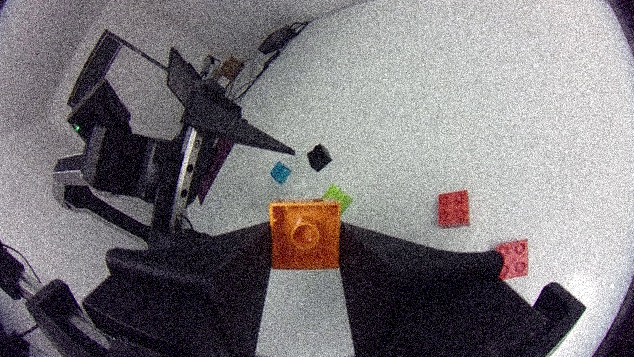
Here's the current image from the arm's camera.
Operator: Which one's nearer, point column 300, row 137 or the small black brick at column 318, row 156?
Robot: The small black brick at column 318, row 156
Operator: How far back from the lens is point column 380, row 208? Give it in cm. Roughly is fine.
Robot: 27 cm
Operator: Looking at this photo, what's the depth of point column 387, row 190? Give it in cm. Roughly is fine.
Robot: 27 cm
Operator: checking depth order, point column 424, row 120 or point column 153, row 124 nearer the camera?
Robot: Point column 424, row 120
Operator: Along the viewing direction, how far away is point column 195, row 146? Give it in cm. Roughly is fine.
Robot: 16 cm
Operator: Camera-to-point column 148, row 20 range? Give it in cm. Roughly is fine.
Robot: 166 cm
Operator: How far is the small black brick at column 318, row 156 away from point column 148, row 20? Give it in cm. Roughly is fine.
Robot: 301 cm
